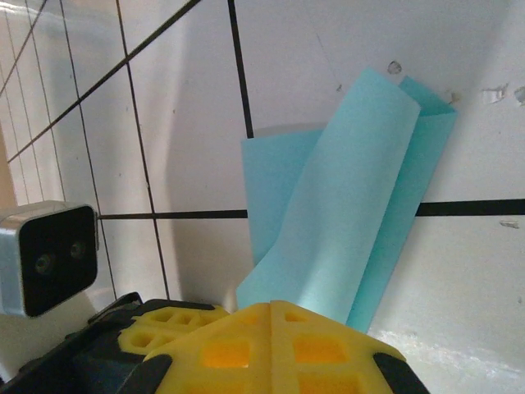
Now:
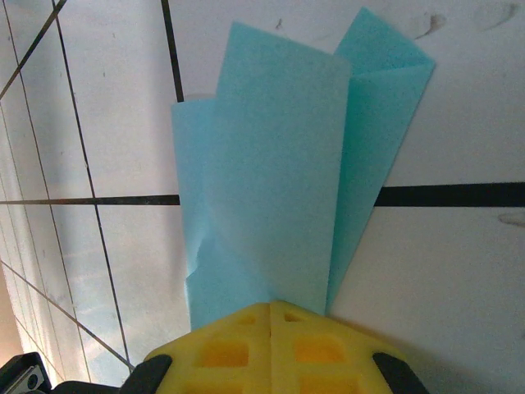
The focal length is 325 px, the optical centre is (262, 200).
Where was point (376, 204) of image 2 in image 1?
[416, 215]
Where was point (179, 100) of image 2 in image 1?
[249, 136]
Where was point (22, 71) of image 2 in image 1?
[82, 104]
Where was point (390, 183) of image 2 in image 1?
[426, 199]
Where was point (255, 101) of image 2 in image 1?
[319, 140]
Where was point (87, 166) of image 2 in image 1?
[148, 186]
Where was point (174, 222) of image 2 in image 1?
[238, 232]
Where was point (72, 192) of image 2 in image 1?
[128, 209]
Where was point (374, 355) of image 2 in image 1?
on the gripper
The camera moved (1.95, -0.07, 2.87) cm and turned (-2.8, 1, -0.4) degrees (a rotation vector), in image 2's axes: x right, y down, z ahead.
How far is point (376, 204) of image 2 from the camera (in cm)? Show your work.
Match in image 1: (416, 215)
Lens distortion: small
Corrected for the turn = (416, 215) rotated by (2.8, -1, 0.4) degrees = (409, 200)
Parallax in x = 409 - 376 = 33 px
Pixels from centre = 409 - 262 = 147 px
Depth = (focal length * move right - pixels from centre * move ahead) / parallax = (325 * 1.95 - 147 * 2.87) / 33 = (633.75 - 421.89) / 33 = 211.86 / 33 = 6.4 cm
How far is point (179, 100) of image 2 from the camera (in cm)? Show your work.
Match in image 1: (249, 136)
Lens distortion: small
Corrected for the turn = (249, 136) rotated by (2.8, -1, 0.4) degrees = (244, 119)
Parallax in x = 244 - 179 = 65 px
Pixels from centre = 244 - 262 = -18 px
Depth = (focal length * move right - pixels from centre * move ahead) / parallax = (325 * 1.95 - (-18) * 2.87) / 65 = (633.75 - (-51.66)) / 65 = 685.41 / 65 = 10.5 cm
